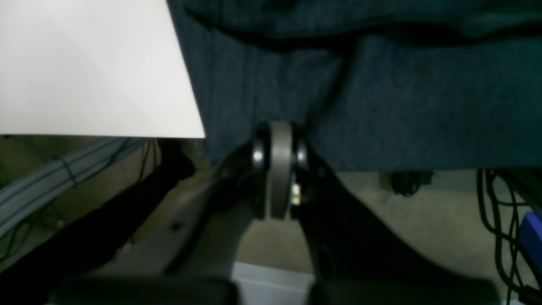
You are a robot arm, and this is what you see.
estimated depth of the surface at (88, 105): 0.144 m
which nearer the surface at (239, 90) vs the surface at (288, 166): the surface at (288, 166)
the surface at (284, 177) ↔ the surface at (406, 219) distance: 1.006 m
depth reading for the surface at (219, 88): 0.119 m
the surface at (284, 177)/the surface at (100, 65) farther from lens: the surface at (100, 65)
